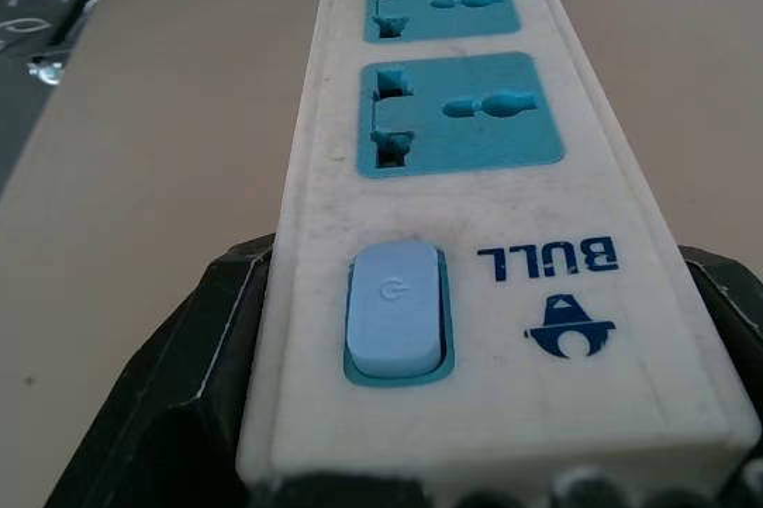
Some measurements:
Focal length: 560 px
(1) Which sits in front relative to the camera, the pale blue switch at (392, 307) or the strip at (453, 142)? Use a full sentence.
Solution: Comparing the pale blue switch at (392, 307) and the strip at (453, 142), the smaller distance from the camera belongs to the pale blue switch.
(2) Across, is the pale blue switch at (392, 307) bigger than 2.2 cm? Reply YES or NO.
Solution: NO
